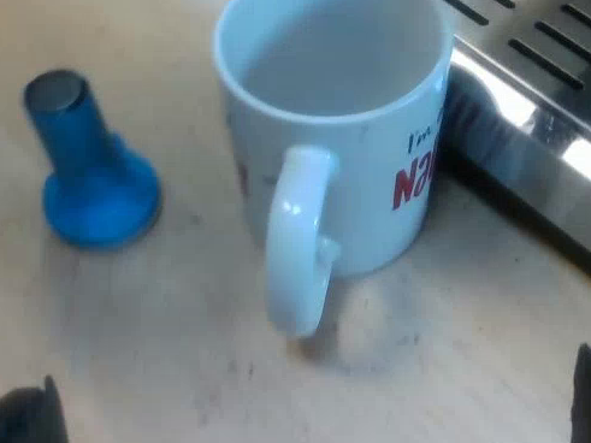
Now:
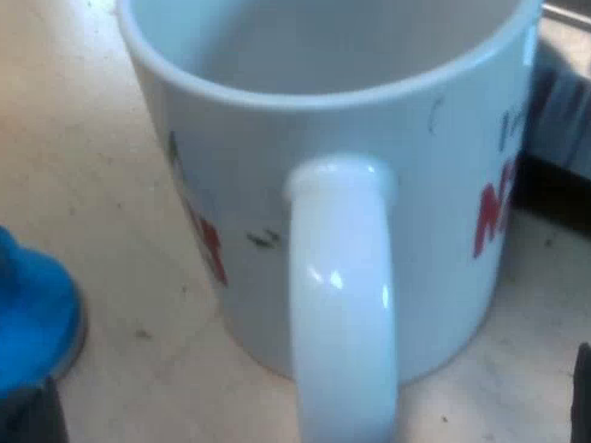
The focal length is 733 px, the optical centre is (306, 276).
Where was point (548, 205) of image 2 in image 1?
[475, 180]
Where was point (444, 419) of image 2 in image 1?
[366, 302]
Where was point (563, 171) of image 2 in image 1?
[477, 162]
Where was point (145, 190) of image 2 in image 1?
[211, 121]
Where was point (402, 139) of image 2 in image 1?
[345, 143]
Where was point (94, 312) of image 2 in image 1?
[167, 199]
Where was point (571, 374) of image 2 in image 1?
[450, 290]
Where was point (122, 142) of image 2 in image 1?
[201, 82]
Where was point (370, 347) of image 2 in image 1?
[303, 247]
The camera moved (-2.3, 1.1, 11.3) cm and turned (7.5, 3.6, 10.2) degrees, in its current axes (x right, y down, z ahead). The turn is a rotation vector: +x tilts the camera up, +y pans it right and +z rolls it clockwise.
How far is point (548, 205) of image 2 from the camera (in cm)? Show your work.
Match in image 1: (475, 180)
Lens distortion: small
With the camera's turn undone = (475, 180) rotated by (-7.5, -3.6, -10.2) degrees = (415, 253)
Shift in x = 415 − 548 = -133 px
Pixels from centre = 415 − 306 = 109 px
Depth = (focal length × move right − pixels from centre × move ahead) / shift = (733 × (-2.3) − 109 × 11.3) / (-133) = (-1685.9 − 1231.7) / (-133) = -2917.6 / (-133) = 21.9 cm
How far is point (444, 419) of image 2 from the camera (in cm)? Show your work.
Match in image 1: (366, 302)
Lens distortion: small
With the camera's turn undone = (366, 302) rotated by (-7.5, -3.6, -10.2) degrees = (333, 391)
Shift in x = 333 − 444 = -111 px
Pixels from centre = 333 − 306 = 27 px
Depth = (focal length × move right − pixels from centre × move ahead) / shift = (733 × (-2.3) − 27 × 11.3) / (-111) = (-1685.9 − 305.1) / (-111) = -1991 / (-111) = 17.9 cm
